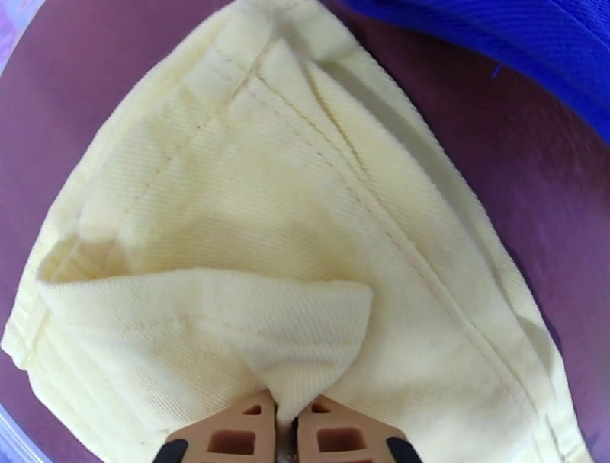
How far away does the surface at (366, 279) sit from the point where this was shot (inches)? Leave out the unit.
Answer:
3.3
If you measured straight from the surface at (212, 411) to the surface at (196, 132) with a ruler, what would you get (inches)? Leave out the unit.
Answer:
3.1
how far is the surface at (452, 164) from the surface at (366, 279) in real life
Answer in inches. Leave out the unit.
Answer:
1.6
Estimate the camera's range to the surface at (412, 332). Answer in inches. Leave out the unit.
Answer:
3.3
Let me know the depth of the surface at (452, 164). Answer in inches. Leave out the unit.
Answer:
3.0
